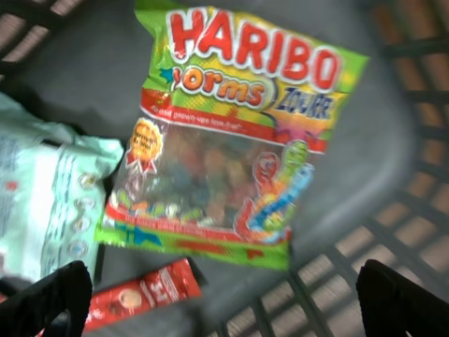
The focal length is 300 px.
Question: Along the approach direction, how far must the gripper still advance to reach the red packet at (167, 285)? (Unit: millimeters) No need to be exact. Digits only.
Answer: 102

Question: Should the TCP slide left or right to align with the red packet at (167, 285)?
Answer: left

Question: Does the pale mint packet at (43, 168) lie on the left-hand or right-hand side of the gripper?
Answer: left

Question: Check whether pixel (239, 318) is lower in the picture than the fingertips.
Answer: yes

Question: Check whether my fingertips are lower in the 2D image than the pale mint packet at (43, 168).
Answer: yes

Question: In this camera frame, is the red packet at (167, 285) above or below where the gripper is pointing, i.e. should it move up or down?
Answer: down

